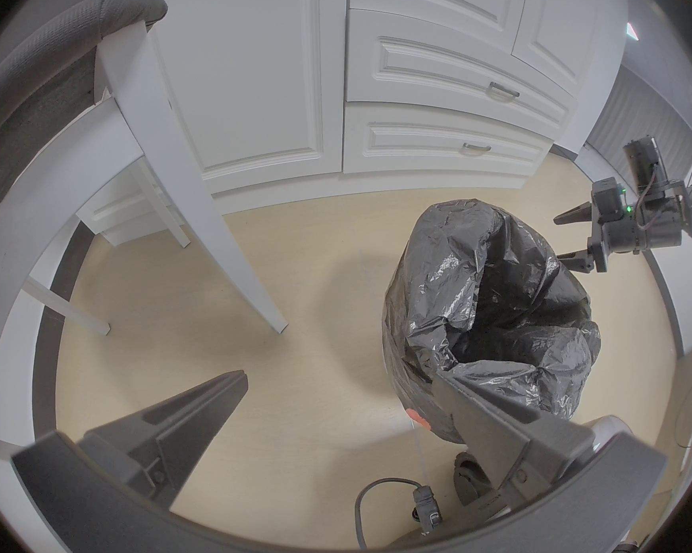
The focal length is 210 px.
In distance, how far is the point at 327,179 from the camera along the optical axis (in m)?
0.507

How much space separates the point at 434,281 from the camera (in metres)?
0.156

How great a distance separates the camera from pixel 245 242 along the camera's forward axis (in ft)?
1.558

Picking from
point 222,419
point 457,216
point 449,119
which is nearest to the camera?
point 222,419

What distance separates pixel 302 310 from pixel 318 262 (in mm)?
116

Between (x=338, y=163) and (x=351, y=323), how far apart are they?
0.379 m

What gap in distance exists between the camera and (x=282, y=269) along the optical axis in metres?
0.442

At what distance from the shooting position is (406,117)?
1.270 feet

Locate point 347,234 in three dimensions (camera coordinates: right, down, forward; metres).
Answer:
(0.005, -0.103, 0.501)

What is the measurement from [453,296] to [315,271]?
1.091ft

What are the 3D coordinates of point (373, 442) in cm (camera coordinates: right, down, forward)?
(4.8, 27.5, 28.2)

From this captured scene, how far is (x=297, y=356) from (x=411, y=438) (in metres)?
0.248

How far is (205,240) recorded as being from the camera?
0.140 metres

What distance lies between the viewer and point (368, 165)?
487mm

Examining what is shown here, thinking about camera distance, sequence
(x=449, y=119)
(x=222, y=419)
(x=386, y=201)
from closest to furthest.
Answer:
1. (x=222, y=419)
2. (x=449, y=119)
3. (x=386, y=201)

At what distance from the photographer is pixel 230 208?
502mm

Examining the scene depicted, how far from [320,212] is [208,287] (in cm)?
33.7

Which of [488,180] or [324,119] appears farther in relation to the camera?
[488,180]

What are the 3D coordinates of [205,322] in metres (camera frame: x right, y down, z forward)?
(-0.292, 0.097, 0.369)

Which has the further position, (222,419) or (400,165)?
(400,165)

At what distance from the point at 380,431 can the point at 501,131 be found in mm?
799

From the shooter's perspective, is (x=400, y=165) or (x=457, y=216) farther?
(x=400, y=165)

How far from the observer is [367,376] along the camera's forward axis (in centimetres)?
34.1
